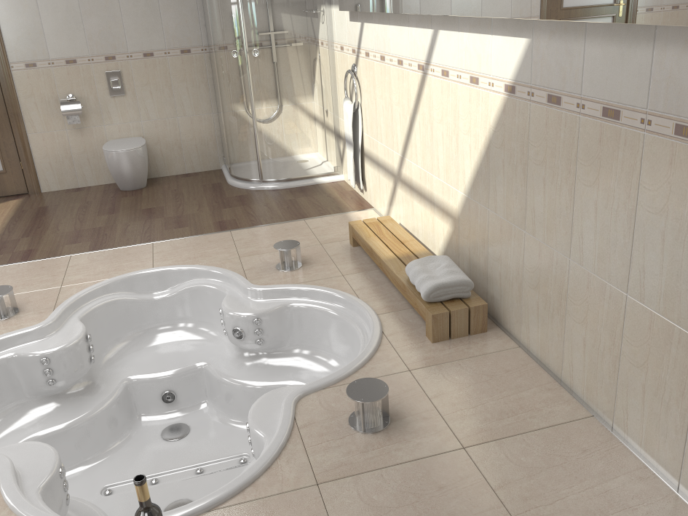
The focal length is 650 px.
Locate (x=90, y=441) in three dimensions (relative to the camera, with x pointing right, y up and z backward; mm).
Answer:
(-1239, -897, -3166)

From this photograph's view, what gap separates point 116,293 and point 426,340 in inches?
72.2

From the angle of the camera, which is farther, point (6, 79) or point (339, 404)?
point (6, 79)

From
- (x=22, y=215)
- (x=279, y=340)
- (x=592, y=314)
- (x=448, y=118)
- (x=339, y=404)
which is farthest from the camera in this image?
(x=22, y=215)

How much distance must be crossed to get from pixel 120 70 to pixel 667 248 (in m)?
4.70

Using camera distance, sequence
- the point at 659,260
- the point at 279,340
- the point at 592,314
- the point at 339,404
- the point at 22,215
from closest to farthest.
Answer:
the point at 659,260
the point at 592,314
the point at 339,404
the point at 279,340
the point at 22,215

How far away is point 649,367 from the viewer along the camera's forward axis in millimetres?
1957

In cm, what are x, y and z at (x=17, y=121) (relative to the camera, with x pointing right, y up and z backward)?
(-265, 111, -522)

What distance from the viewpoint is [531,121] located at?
7.75 ft

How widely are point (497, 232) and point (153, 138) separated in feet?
12.3

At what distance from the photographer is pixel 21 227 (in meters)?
4.64

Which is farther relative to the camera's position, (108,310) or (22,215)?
(22,215)

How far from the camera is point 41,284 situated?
3.65 meters

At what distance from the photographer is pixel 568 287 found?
230 centimetres

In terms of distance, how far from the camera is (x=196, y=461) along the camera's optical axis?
3140 millimetres

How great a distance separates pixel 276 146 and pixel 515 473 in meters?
3.52

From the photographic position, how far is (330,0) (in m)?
4.71

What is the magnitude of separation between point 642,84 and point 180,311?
109 inches

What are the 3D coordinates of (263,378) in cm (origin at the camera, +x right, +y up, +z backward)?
(-41, -62, -333)

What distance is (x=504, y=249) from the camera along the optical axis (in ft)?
8.95

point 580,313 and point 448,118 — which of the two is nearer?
point 580,313

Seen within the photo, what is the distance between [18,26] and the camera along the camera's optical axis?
16.4 ft

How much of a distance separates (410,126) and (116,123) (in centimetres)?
299
